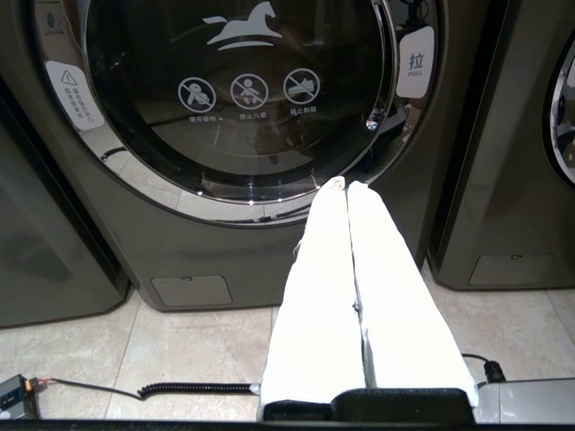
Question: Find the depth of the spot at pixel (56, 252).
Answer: 32.5in

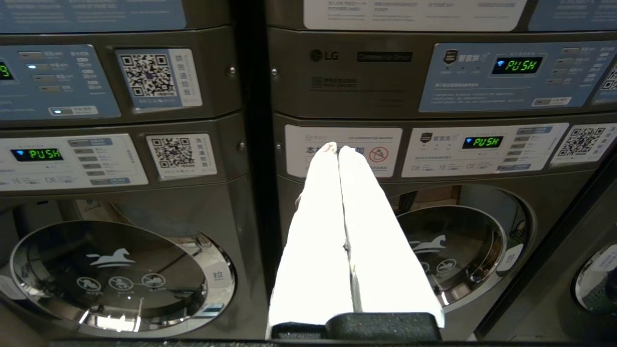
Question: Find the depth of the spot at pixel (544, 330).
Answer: 41.4in

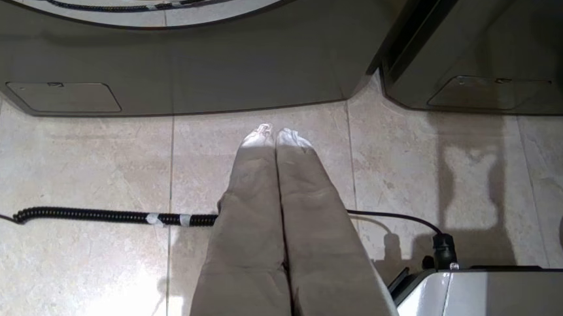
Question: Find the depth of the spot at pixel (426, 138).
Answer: 33.8in

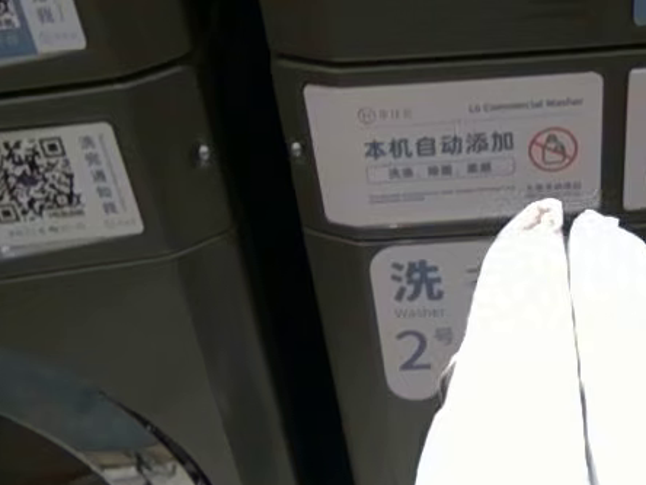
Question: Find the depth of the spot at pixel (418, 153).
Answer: 25.3in

